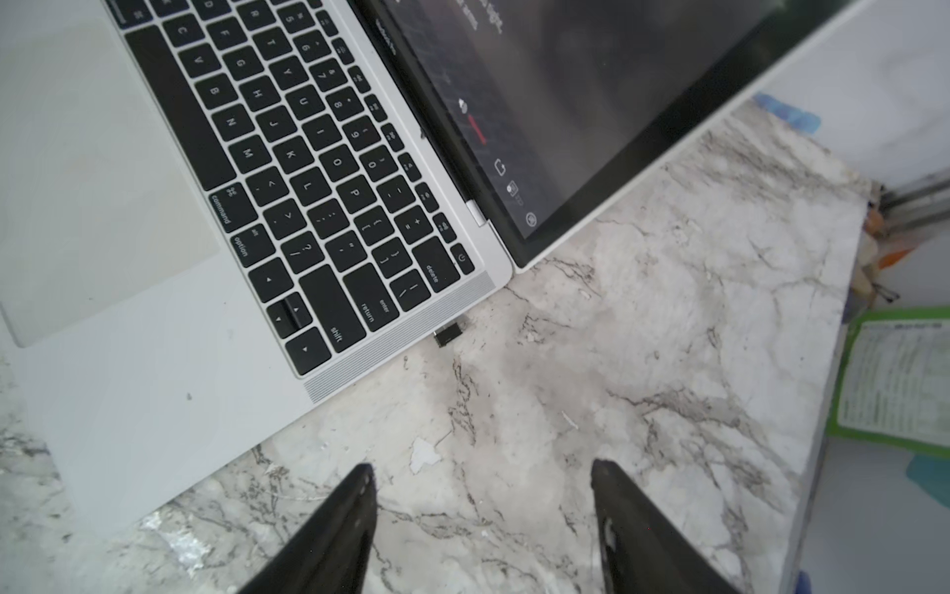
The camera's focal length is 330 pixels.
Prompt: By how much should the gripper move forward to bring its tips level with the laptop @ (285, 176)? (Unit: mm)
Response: 120 millimetres

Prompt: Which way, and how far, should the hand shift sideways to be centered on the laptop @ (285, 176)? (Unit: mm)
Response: left 104 millimetres

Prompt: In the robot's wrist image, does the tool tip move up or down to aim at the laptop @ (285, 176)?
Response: up

